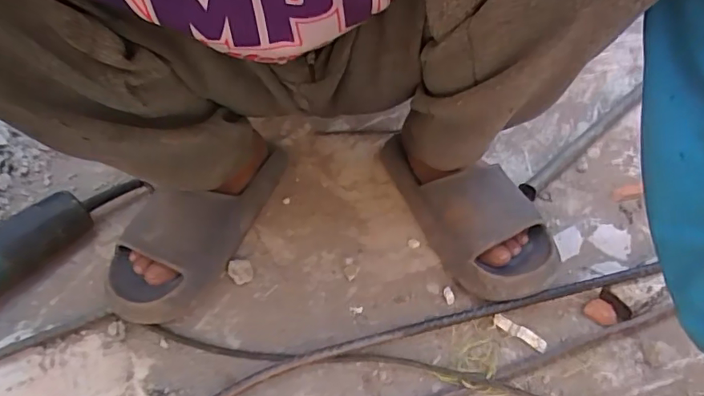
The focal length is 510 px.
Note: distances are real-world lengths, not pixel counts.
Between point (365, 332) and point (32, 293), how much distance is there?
1.252 ft

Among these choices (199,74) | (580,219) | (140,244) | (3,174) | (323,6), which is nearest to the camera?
(323,6)

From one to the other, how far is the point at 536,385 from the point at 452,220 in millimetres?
184

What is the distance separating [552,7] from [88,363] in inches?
20.55

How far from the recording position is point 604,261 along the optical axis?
0.571 metres

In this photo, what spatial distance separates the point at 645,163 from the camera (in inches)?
14.47

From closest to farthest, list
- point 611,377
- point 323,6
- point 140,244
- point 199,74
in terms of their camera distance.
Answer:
point 323,6 < point 199,74 < point 611,377 < point 140,244

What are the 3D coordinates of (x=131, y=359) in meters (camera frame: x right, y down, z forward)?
(-0.224, 0.165, 0.518)

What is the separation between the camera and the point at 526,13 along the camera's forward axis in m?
0.287

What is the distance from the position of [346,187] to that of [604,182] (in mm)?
331

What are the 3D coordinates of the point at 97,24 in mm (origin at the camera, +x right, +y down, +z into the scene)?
(-151, -103, 301)

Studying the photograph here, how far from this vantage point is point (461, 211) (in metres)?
0.558

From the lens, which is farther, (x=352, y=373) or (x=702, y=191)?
(x=352, y=373)

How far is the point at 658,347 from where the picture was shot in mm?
490

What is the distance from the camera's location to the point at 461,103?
0.391 metres

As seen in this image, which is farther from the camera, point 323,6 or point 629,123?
point 629,123

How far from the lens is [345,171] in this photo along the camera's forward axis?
696 mm

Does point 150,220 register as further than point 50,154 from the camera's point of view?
No

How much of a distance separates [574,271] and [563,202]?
10.5cm

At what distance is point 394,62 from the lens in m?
0.412

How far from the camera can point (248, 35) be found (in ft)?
1.041

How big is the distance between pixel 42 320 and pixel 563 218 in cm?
60.9

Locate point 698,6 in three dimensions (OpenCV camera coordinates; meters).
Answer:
(0.199, -0.110, 0.293)
